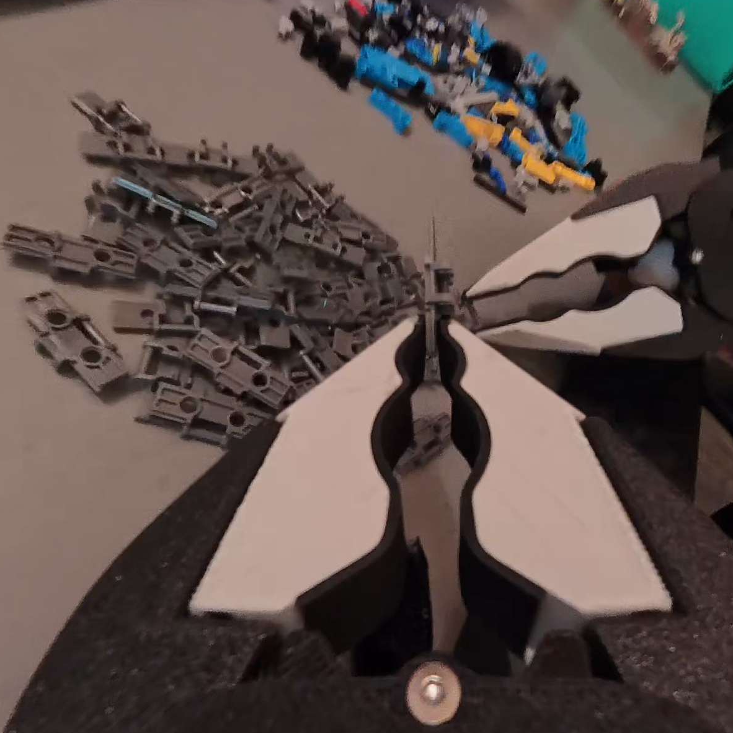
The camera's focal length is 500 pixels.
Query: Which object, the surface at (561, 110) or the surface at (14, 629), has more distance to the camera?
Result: the surface at (561, 110)
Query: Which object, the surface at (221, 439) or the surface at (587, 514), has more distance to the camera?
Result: the surface at (221, 439)
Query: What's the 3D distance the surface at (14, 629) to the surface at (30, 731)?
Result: 102 millimetres
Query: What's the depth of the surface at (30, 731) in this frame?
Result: 58 millimetres
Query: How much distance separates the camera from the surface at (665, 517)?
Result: 69 millimetres
